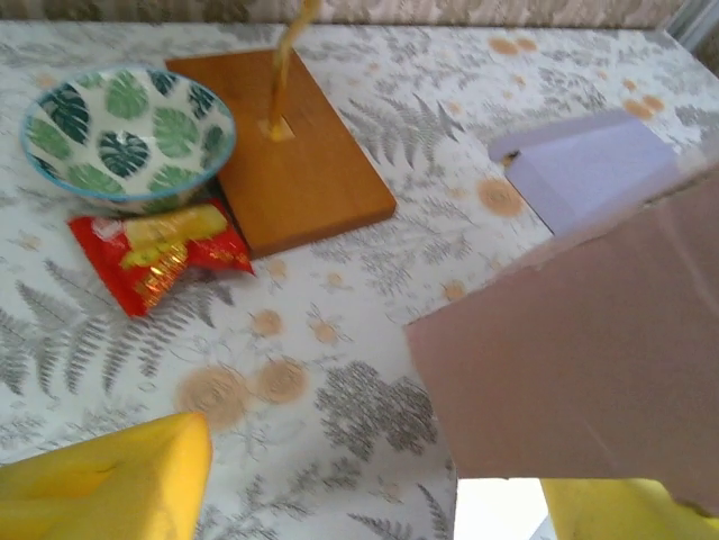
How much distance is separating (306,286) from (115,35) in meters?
0.318

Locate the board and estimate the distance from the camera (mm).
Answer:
[297, 158], 345 mm

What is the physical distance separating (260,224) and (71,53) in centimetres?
25.6

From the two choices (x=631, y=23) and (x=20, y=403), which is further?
(x=631, y=23)

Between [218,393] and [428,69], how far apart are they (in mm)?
406

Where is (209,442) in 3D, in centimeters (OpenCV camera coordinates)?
(-3.4, 3.8, 9.7)

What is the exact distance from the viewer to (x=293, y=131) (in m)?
0.360

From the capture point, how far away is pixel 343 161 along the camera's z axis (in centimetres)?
35.4

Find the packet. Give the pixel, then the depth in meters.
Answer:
(163, 250), 0.256 meters

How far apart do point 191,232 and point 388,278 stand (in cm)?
13.9

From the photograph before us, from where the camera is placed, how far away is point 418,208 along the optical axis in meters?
0.368

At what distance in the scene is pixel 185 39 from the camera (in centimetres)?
42.4

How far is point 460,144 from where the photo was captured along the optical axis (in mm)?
425

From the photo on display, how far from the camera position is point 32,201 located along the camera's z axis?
296 millimetres

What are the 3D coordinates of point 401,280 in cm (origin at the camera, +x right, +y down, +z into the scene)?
(2.8, 0.7, 32.5)

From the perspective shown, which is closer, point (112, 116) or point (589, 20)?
point (112, 116)

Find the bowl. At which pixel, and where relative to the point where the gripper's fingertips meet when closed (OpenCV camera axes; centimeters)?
[126,133], offset (-17.8, -13.6, 22.9)

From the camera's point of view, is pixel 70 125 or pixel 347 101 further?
pixel 347 101

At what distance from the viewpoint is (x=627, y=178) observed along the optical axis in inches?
17.81

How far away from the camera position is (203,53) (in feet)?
1.374
